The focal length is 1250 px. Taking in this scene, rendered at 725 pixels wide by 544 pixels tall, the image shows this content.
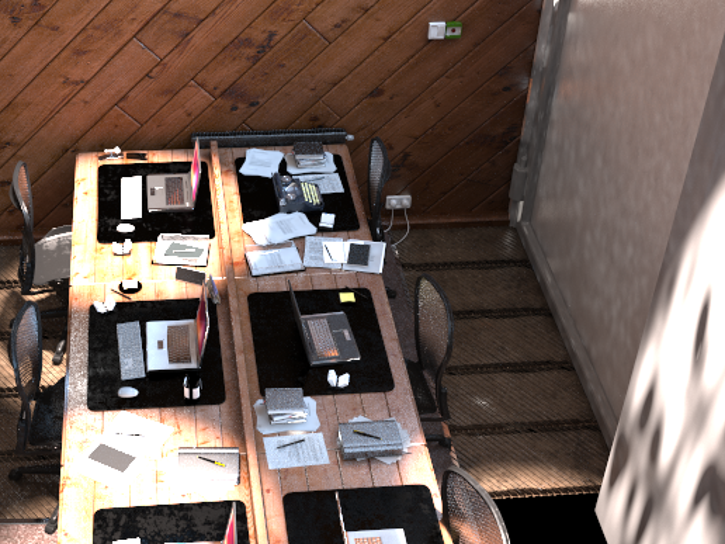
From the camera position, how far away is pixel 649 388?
577cm

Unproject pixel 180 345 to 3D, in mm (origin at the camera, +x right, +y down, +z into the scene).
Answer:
(-941, 378, 6389)

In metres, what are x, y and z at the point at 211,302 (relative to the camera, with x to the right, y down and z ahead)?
(-0.82, 0.17, 6.75)

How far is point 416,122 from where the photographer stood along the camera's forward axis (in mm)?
8263

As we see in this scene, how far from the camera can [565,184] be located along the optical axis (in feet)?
25.9

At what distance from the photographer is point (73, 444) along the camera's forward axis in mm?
5843

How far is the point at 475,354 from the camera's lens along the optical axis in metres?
7.70

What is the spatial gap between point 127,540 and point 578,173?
3.71 m

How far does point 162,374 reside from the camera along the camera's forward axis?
6.26m

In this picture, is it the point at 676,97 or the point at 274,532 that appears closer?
the point at 274,532

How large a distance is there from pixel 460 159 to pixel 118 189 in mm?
2351

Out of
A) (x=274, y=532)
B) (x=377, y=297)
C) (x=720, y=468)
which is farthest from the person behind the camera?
(x=377, y=297)

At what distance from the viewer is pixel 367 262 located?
7.11 meters

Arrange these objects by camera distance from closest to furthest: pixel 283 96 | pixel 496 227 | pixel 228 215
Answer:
1. pixel 228 215
2. pixel 283 96
3. pixel 496 227

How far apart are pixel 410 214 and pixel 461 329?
1157 millimetres

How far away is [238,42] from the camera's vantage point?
7.71 metres

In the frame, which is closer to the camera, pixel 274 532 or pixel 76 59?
pixel 274 532

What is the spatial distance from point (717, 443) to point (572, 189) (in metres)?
2.93

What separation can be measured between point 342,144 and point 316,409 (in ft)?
8.28

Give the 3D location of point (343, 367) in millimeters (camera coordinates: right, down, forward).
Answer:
(-99, 492, 6398)

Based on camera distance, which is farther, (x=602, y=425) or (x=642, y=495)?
(x=602, y=425)

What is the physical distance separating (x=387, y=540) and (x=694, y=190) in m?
1.97

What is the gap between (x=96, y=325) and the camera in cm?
654
